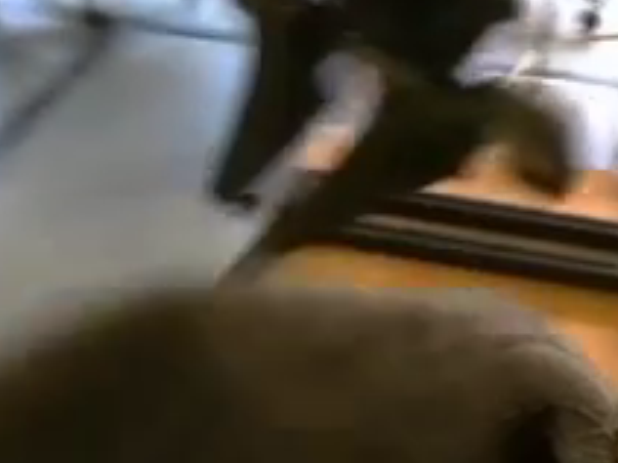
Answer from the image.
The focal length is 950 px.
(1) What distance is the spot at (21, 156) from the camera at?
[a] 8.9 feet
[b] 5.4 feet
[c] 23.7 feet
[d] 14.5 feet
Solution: a
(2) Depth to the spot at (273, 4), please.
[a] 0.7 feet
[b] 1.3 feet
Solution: b
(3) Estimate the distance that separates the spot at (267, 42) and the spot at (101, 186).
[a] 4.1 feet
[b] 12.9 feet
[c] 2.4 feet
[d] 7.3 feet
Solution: d
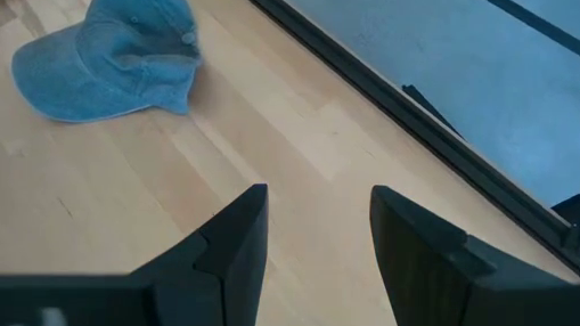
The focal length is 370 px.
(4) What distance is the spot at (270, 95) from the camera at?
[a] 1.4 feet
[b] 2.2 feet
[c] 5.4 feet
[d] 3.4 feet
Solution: a
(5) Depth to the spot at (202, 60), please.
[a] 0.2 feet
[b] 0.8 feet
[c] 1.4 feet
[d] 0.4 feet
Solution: c
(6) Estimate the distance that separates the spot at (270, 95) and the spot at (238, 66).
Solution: 0.2 feet
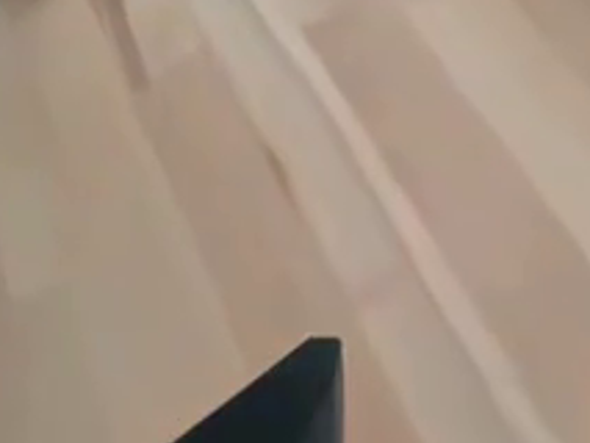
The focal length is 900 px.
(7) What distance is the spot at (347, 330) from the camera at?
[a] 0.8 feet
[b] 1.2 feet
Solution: b
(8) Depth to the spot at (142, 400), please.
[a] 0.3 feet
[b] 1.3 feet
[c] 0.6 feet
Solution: b
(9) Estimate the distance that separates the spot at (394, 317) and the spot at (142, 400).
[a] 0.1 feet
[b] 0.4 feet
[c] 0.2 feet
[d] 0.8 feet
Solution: b
